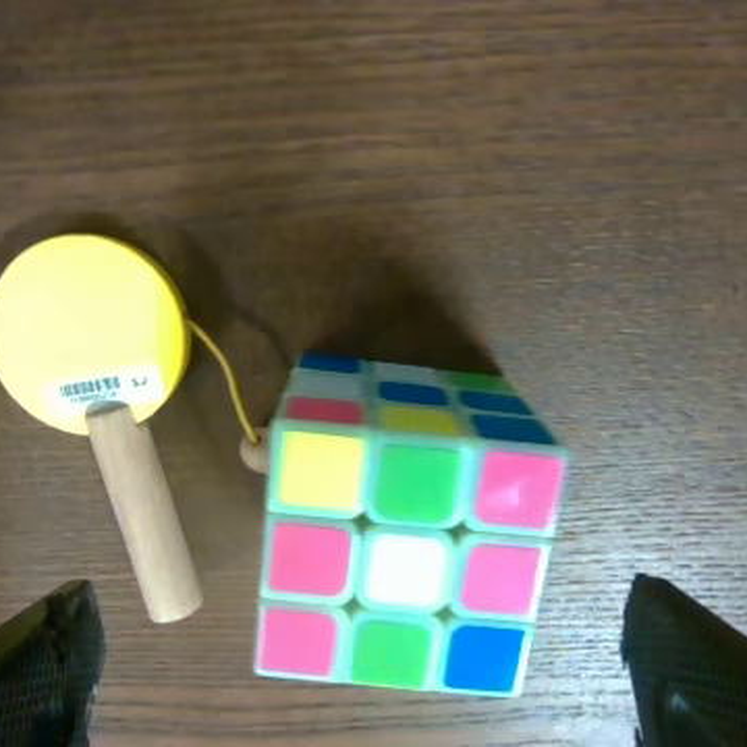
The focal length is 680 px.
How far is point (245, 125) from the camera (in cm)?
16.5
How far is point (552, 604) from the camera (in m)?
0.199
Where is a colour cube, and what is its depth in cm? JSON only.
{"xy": [416, 486], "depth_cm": 12.8}
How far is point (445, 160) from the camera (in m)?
0.167
